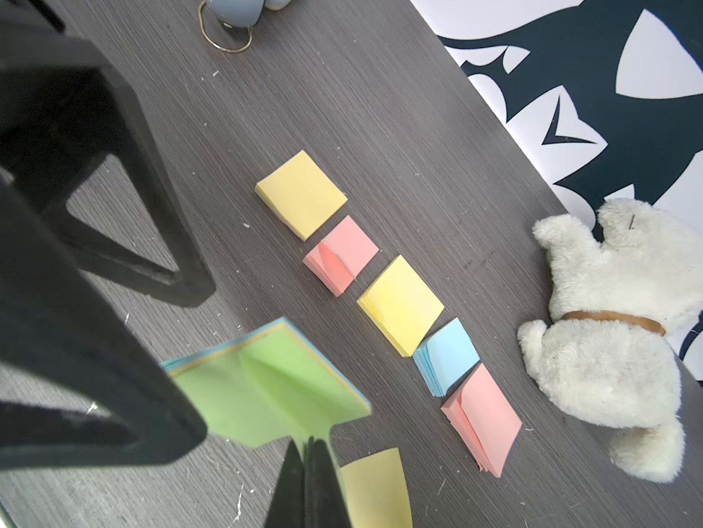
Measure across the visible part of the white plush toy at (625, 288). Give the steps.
True span ≈ 22.8 cm
Opposite edges: (584, 420), (651, 206)
Span in pixels = √((651 − 584)² + (420 − 206)²) = 224 px
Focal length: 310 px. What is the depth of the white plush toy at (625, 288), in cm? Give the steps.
Depth = focal length × true span / span in pixels = 310 × 22.8 / 224 = 31.6 cm
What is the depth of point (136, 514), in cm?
23.2
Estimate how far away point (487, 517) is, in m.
0.315
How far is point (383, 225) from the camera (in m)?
0.371
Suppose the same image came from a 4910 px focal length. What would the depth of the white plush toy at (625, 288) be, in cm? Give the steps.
Depth = focal length × true span / span in pixels = 4910 × 22.8 / 224 = 499.8 cm
